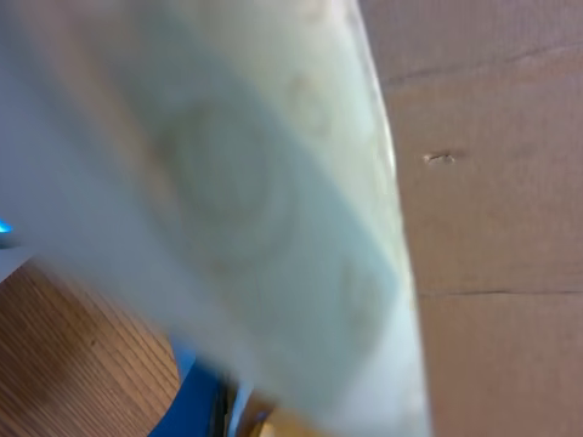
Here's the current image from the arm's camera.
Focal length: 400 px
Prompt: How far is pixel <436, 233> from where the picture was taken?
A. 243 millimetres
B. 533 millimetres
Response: A.

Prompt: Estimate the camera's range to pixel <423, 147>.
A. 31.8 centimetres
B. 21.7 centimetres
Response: B.

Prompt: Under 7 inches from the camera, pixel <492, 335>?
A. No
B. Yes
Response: A.

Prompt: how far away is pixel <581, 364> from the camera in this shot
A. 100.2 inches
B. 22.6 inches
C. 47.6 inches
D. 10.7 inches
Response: D.

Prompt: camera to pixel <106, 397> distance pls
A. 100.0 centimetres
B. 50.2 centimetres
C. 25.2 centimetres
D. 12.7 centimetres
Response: C.

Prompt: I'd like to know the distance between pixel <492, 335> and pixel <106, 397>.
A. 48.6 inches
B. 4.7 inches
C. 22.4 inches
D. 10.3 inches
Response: D.

